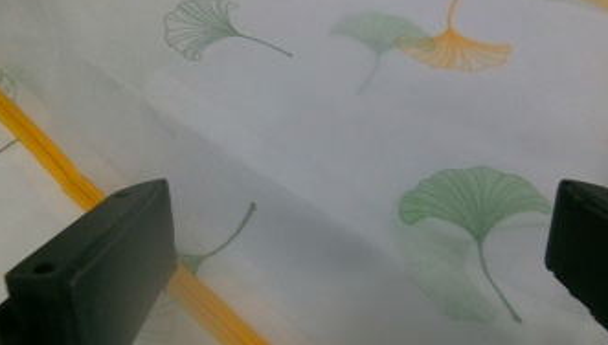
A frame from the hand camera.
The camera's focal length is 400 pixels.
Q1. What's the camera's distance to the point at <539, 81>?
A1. 18.2 centimetres

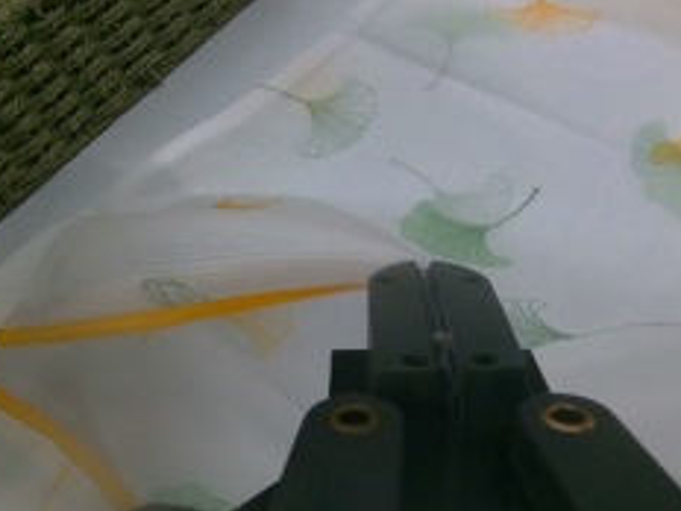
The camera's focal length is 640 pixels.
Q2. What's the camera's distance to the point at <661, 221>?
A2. 24.5 centimetres

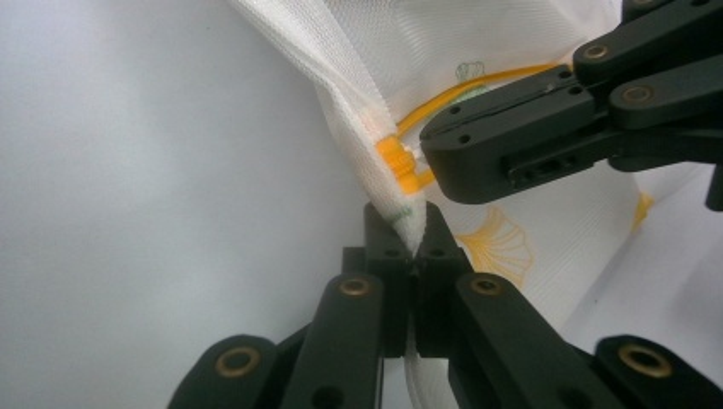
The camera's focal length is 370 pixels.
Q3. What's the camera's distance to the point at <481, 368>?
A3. 6.3 centimetres

